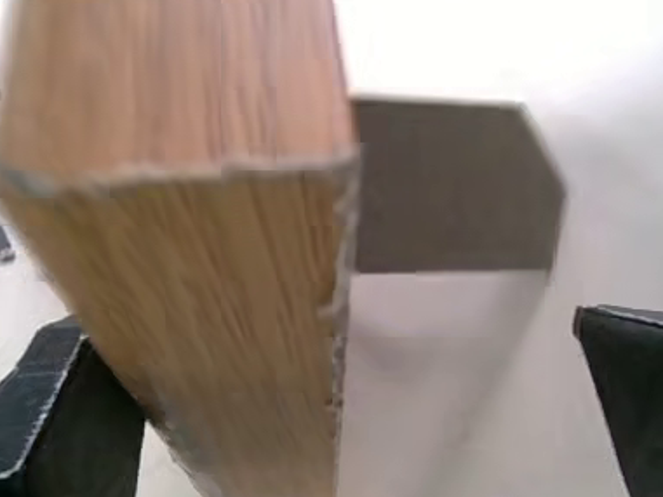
d(the point at column 105, row 397, the point at column 249, row 25) (centimetres) = 4.4
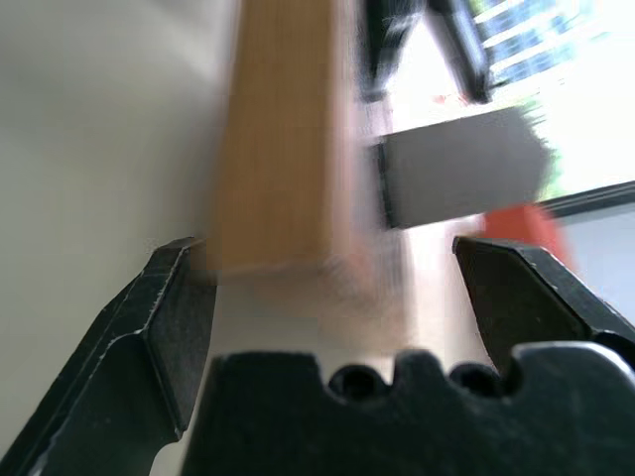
d(the point at column 270, row 436, the point at column 556, row 286) (centimetres) = 5.3
